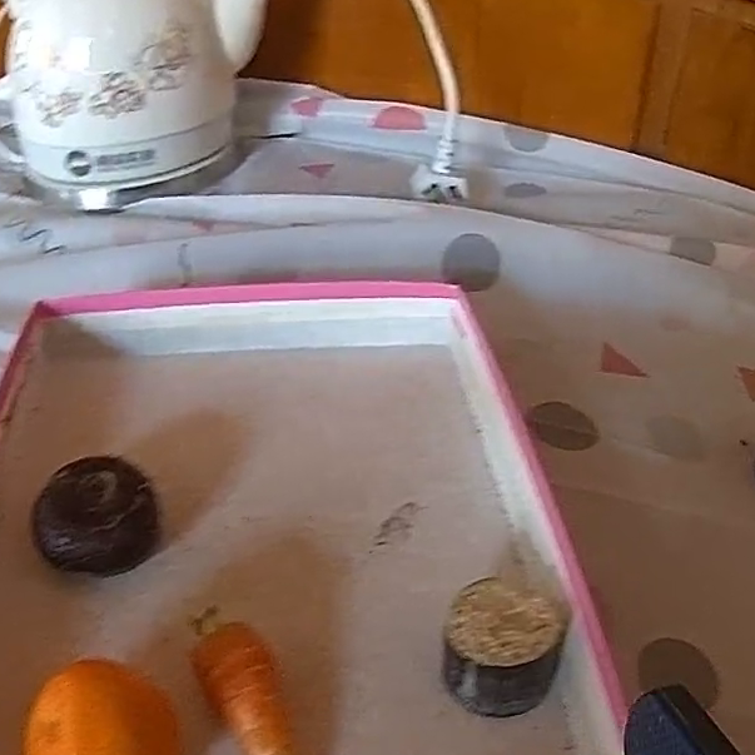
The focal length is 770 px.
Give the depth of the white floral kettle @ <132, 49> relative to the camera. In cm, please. I'd say 39.7 centimeters.
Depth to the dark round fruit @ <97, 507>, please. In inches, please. Roughly 9.4 inches.
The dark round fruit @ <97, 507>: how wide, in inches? About 1.6 inches.
